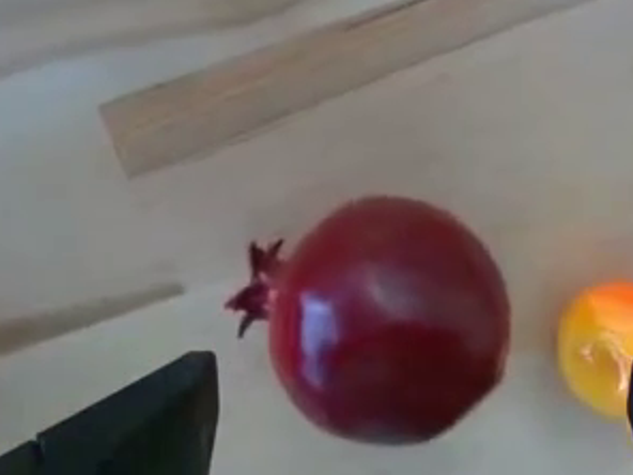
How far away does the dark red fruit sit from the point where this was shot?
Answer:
Close to 119 millimetres.
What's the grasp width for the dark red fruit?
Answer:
I'd say 45 millimetres.
